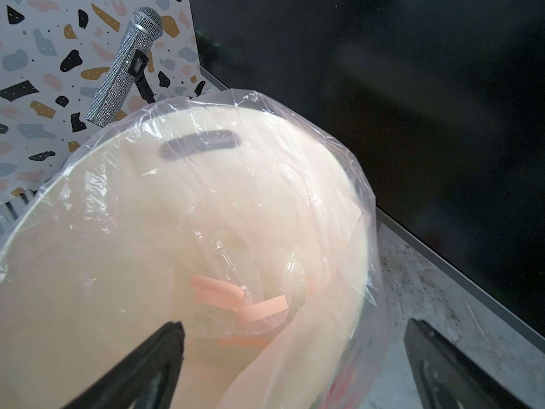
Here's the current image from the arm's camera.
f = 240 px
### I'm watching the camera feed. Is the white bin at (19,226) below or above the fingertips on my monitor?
above

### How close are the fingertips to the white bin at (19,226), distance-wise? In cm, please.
22.1 centimeters

